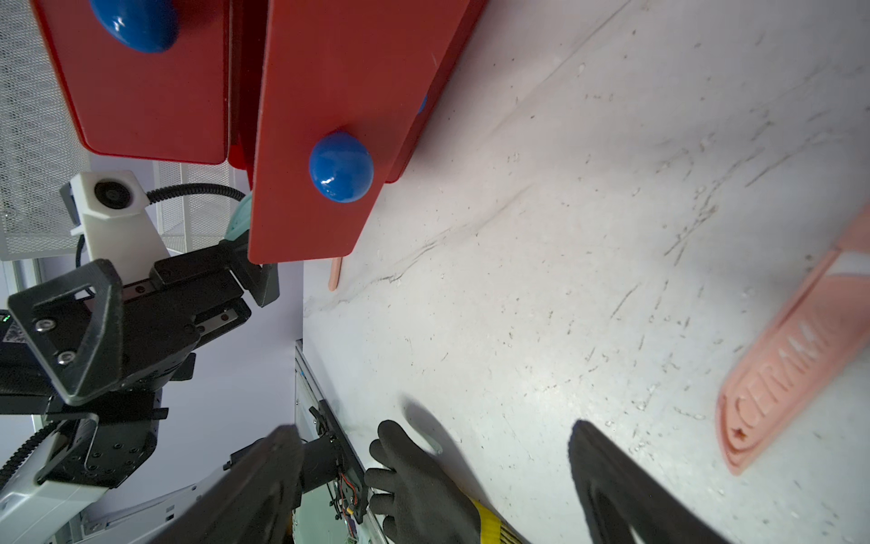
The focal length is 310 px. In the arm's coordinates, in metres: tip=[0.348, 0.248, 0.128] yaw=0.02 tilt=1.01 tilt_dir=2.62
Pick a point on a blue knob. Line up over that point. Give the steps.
Blue knob: pixel (340, 163)
Going straight down, the gripper lands at: (604, 367)
Gap right in the image: about -0.071 m
Gap up in the image: about 0.096 m
Image right, in the arm's axes = (cos(yaw), sin(yaw)) = (cos(0.02), sin(0.02)) = (1.000, 0.020)
Image up, in the arm's axes = (-sin(yaw), cos(yaw)) = (-0.020, 1.000)
Move = gap right * image right + gap up * image up = -0.071 * (1.000, 0.020) + 0.096 * (-0.020, 1.000) = (-0.073, 0.095) m
Goal = tip + move = (0.348, 0.248) + (-0.073, 0.095) = (0.275, 0.343) m
Distance to move = sqrt((-0.073)^2 + 0.095^2) = 0.120 m
Lined up before the move (within 0.02 m)? 0.120 >= 0.02, so no
